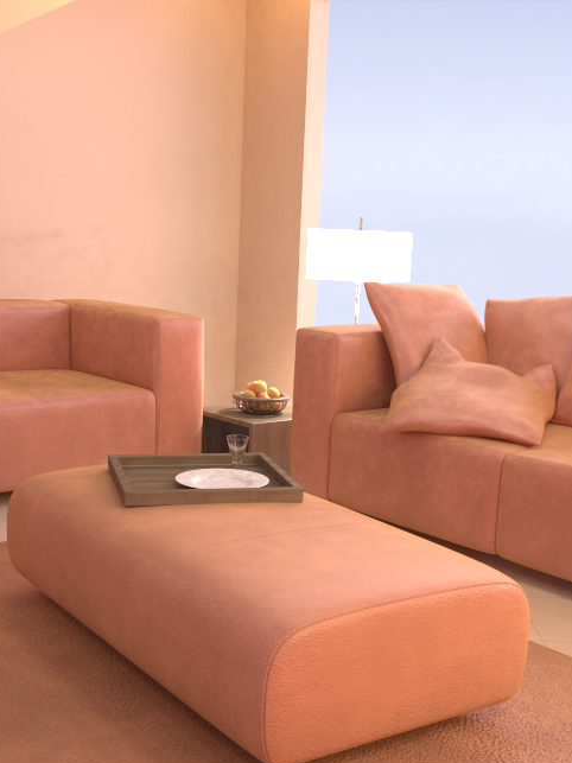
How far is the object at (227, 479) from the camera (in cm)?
268.7
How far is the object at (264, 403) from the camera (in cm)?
431.5
